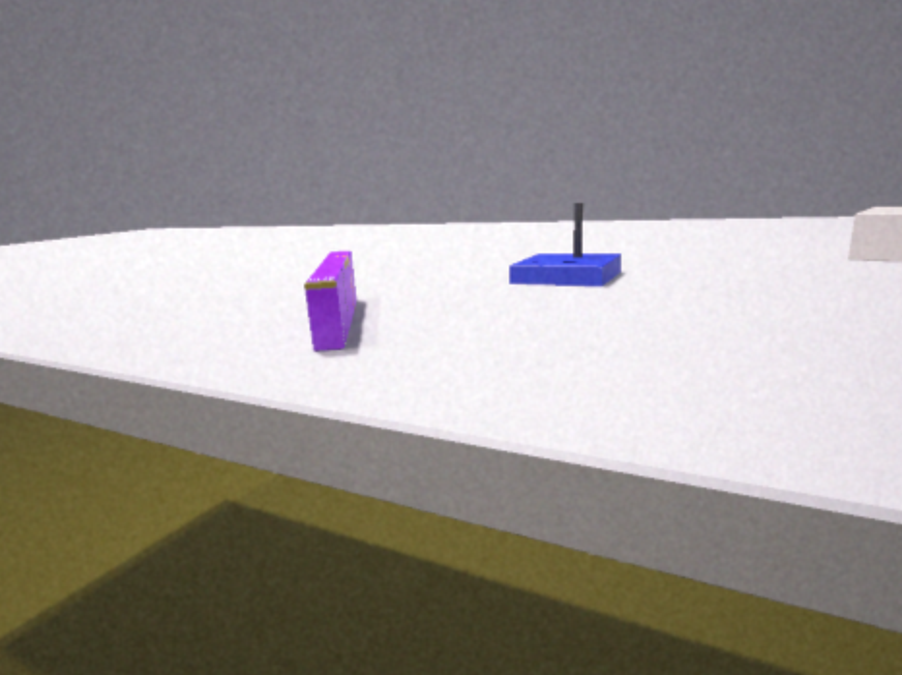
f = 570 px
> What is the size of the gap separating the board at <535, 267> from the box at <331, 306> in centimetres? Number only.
10.2
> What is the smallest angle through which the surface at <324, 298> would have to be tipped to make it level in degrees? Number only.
90
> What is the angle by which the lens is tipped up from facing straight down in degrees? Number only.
75
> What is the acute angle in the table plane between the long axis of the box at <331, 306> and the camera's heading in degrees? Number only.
5
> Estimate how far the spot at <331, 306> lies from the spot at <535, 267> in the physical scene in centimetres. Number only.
16.8
